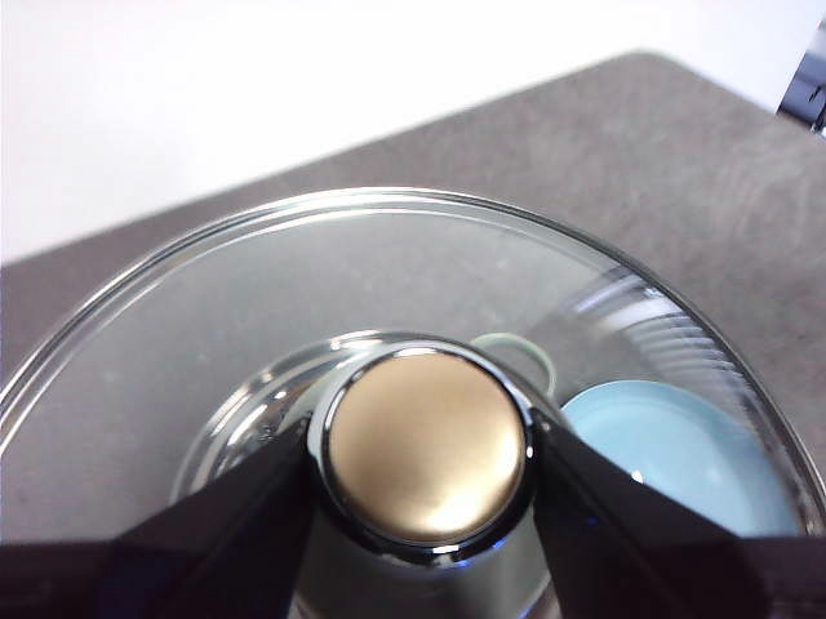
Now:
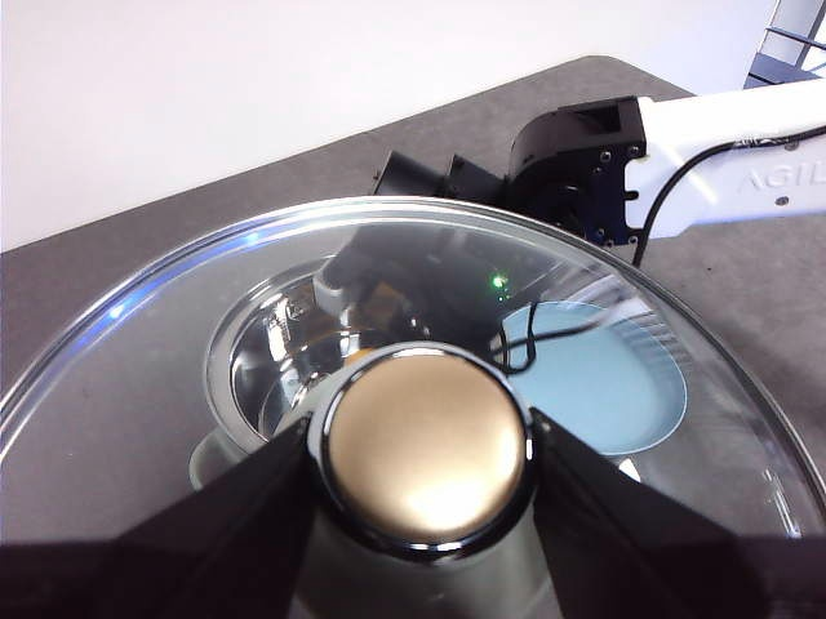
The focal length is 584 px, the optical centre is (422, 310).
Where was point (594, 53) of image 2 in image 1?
[641, 49]
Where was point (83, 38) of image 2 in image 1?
[27, 23]
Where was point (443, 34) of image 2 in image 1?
[476, 24]
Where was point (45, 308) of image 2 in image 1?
out of view
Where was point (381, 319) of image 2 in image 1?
out of view
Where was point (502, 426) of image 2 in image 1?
moved
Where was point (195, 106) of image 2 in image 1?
[174, 108]
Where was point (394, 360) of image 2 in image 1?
moved
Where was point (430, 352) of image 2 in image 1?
moved
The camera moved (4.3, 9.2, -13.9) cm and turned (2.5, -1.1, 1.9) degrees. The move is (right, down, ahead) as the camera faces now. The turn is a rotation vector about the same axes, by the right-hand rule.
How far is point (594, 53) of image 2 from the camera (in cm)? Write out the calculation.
Match in image 1: (641, 49)
Lens distortion: small
Corrected for the turn = (641, 49) rotated by (-2.5, 1.1, -1.9) degrees = (641, 70)
Disparity in x = 641 - 594 = 47 px
Pixels from centre = 641 - 422 = 219 px
Depth = (focal length × move right - pixels from centre × move ahead) / disparity = (584 × 4.3 - 219 × (-13.9)) / 47 = (2511.2 - (-3044.1)) / 47 = 5555.3 / 47 = 118.2 cm
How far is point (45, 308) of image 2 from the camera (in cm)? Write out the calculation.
Match in image 1: out of view, so can't triangulate
Depth by eye ≈ 68.5 cm
